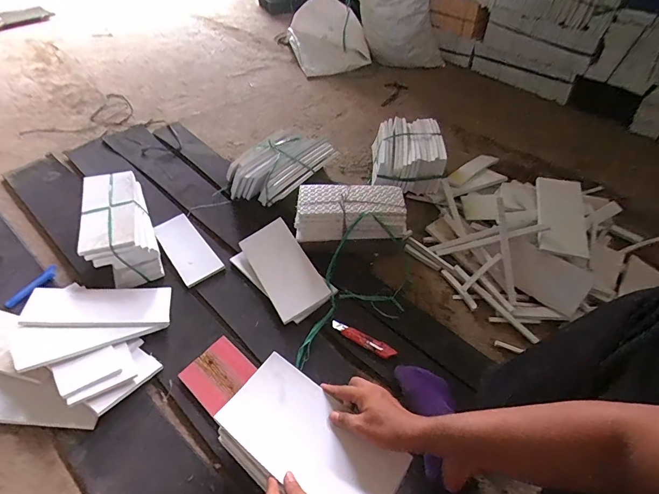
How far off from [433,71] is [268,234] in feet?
4.54

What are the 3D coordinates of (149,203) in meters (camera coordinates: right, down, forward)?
(-0.537, -0.131, 1.101)

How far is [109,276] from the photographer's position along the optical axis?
36.56 inches

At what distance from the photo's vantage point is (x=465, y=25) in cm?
187.3

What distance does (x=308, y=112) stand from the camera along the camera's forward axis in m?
1.54

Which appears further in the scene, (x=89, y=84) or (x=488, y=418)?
(x=89, y=84)

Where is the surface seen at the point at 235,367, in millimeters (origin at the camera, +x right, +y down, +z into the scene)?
(-202, 259, 792)

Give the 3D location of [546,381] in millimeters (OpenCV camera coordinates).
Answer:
(415, 258, 705)

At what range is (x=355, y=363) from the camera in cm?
81.7

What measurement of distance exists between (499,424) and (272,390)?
33.5 cm

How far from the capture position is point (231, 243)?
1.04 m

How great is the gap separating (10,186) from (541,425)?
1.50m

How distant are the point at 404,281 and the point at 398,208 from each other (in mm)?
189

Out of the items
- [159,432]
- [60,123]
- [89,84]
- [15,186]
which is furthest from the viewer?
[89,84]

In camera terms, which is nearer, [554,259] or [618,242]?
[554,259]

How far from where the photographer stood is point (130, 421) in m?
0.72

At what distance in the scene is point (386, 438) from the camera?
0.51 metres

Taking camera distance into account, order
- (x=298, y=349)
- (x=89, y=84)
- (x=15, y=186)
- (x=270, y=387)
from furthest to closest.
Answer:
(x=89, y=84)
(x=15, y=186)
(x=298, y=349)
(x=270, y=387)

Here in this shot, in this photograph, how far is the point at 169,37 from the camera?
188.3 centimetres

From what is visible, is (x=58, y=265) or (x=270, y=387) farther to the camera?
(x=58, y=265)

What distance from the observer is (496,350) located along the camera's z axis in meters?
0.84

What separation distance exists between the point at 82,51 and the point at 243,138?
3.416ft

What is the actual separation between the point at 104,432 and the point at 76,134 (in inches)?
44.41
